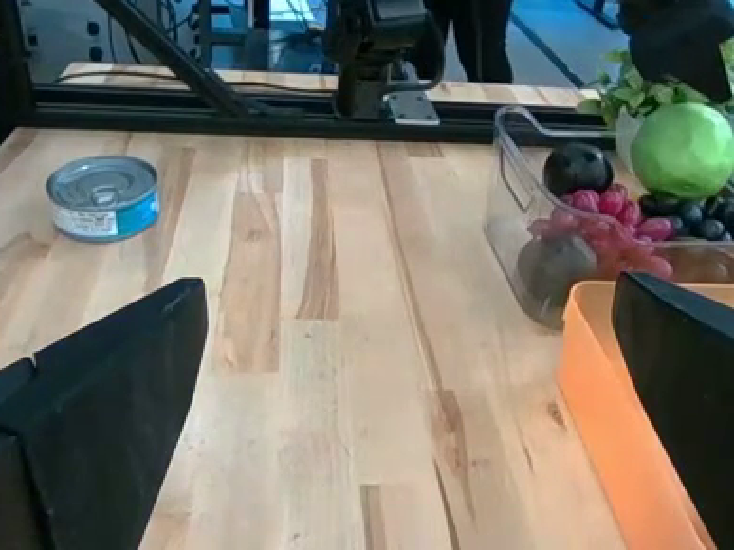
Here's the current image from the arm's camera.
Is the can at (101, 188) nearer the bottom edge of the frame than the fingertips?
No.
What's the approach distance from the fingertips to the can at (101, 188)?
Approx. 37 centimetres.
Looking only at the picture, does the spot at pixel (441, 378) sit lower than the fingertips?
Yes.
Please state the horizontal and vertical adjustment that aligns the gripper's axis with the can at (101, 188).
22 centimetres to the left, 11 centimetres down.
